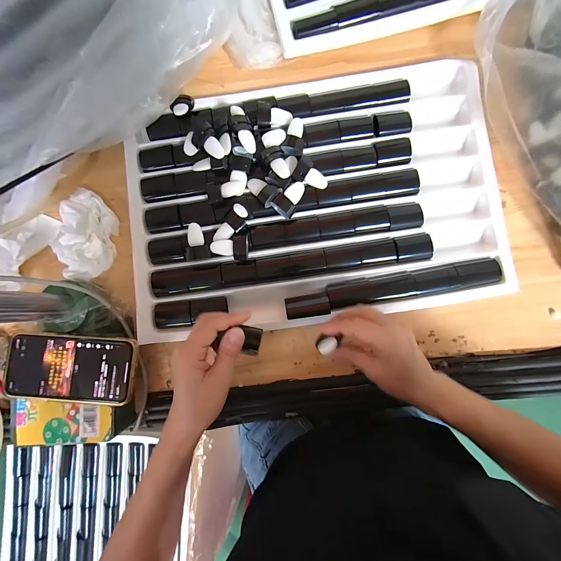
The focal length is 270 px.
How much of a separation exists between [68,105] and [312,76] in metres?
0.317

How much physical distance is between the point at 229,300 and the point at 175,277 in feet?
0.255

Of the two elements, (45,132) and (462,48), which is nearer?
(45,132)

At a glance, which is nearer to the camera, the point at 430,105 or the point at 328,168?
the point at 328,168

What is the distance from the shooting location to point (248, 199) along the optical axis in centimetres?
36.1

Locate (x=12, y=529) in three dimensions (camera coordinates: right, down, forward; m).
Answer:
(-0.546, 0.508, 0.533)

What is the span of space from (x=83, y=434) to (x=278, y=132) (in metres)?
0.445

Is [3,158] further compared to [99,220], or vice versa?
[99,220]

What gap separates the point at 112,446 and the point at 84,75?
0.639 meters

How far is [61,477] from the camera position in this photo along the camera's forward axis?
0.536 m

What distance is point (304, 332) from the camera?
36.4 cm

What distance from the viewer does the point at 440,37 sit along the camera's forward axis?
402 mm

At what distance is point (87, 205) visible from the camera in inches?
14.74

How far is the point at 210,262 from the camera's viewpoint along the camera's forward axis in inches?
13.87

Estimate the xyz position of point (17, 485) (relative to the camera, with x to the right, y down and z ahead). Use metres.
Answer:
(-0.537, 0.420, 0.536)

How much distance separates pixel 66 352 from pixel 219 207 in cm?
25.6

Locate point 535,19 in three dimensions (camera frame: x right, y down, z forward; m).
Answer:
(0.334, -0.343, 0.353)

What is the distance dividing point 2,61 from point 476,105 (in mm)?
536

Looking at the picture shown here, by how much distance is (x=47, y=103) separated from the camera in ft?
0.894

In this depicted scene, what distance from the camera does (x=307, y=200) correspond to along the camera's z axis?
35.8 cm

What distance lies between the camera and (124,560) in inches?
9.84
